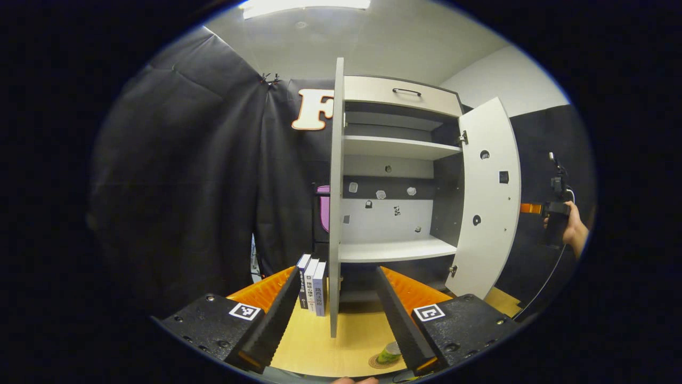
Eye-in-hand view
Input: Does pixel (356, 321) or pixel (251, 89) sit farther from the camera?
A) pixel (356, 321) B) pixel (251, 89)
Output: B
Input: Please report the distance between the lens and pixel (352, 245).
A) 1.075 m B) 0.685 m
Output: B
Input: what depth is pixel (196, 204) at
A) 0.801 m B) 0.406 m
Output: B
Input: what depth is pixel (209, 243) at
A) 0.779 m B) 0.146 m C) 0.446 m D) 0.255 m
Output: C
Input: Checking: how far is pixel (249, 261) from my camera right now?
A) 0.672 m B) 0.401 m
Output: A
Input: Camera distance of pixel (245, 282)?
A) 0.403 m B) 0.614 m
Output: B
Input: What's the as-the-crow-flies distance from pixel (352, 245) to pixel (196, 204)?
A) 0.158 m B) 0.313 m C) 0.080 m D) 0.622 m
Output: D
